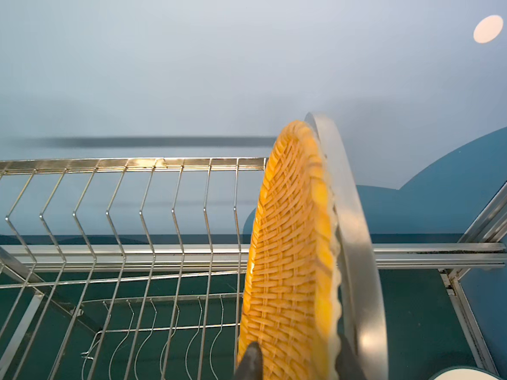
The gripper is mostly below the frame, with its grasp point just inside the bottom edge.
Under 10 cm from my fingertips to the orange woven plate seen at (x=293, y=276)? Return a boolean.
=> true
